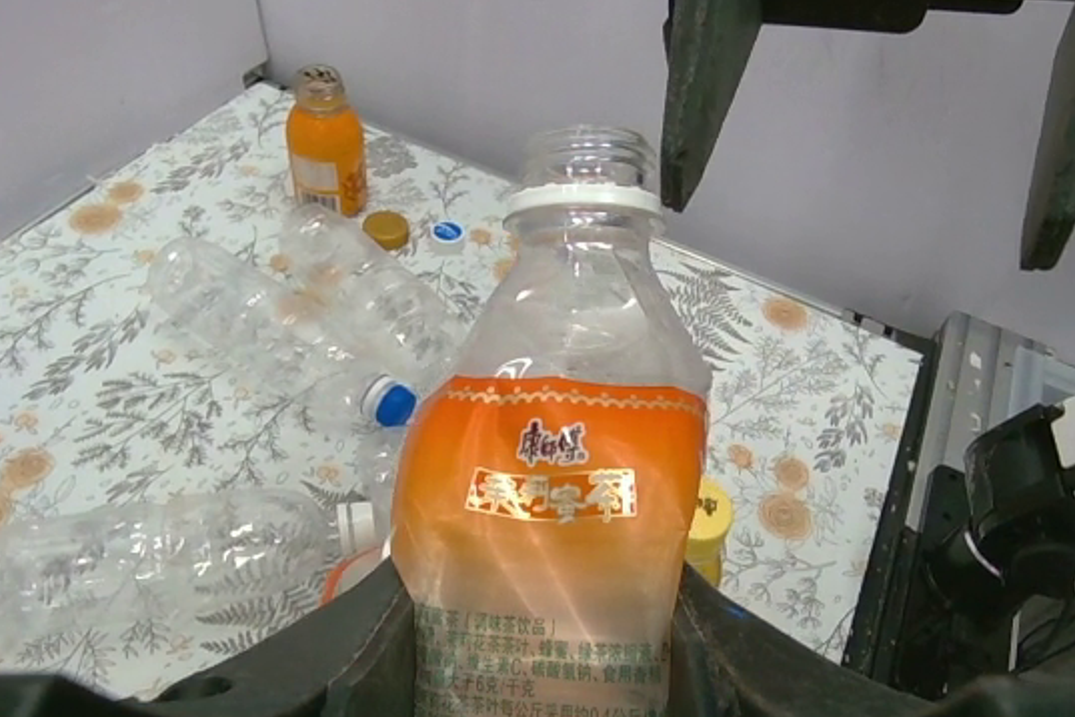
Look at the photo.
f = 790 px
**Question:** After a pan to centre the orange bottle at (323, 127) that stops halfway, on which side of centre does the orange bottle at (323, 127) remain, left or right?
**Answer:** left

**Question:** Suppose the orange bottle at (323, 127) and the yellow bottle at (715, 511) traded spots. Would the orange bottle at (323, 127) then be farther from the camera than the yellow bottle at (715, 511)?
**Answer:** no

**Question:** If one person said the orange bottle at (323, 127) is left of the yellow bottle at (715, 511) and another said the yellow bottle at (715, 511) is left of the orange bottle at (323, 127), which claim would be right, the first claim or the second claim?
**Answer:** the first claim

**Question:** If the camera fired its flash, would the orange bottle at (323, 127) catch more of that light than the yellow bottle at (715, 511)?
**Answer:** no

